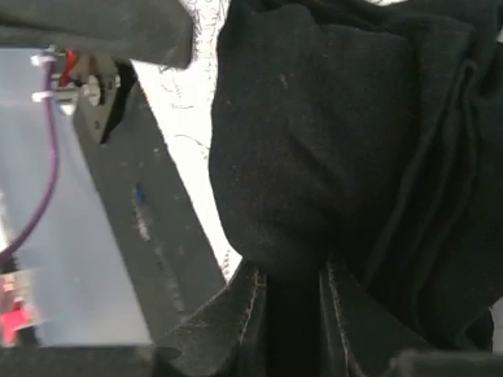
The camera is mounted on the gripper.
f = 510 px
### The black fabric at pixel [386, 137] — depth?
11.5 cm

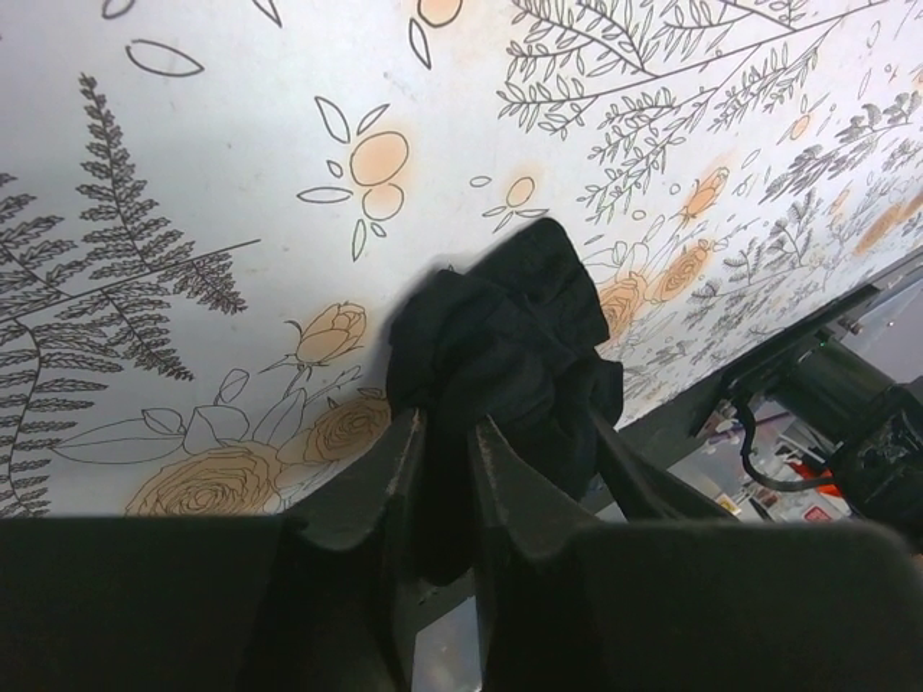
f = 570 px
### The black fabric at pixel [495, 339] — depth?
14.2 cm

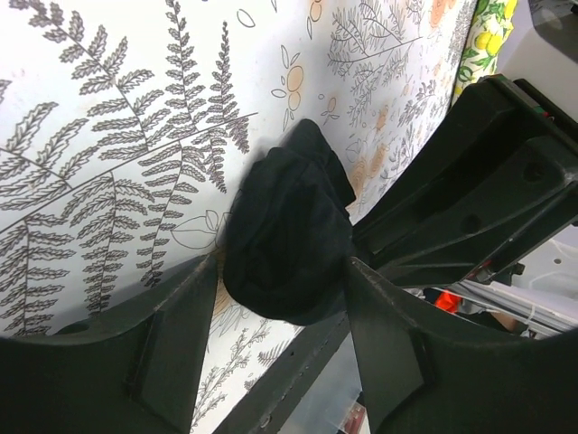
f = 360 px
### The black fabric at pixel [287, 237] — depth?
15.1 cm

